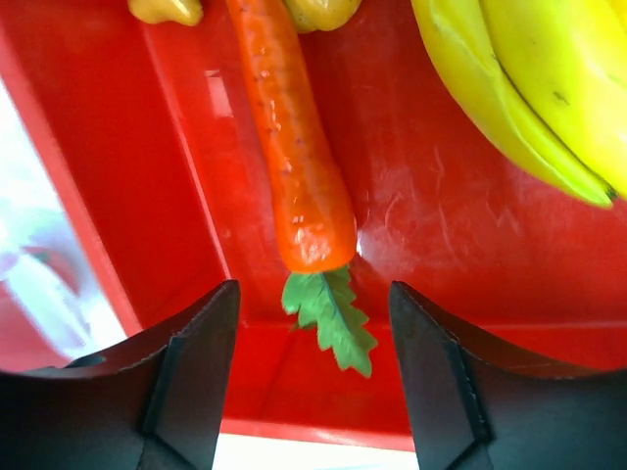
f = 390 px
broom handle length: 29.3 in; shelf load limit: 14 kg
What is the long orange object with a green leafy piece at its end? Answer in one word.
Carrot
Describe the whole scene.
A glossy red tray holds an orange toy-like carrot with a green leafy top, yellow bananas at the upper right, and other yellow items partly cut off at the top edge. Two dark gripper fingers reach in from the bottom, on either side of the green leaf. Outside the tray on the left, there is a blurry pale surface with some indistinct items.
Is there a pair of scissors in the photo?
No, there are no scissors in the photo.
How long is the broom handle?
The broom handle is 29.3 in long.
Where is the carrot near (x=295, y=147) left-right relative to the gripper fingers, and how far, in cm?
About 0.8 centimetres left, I think.
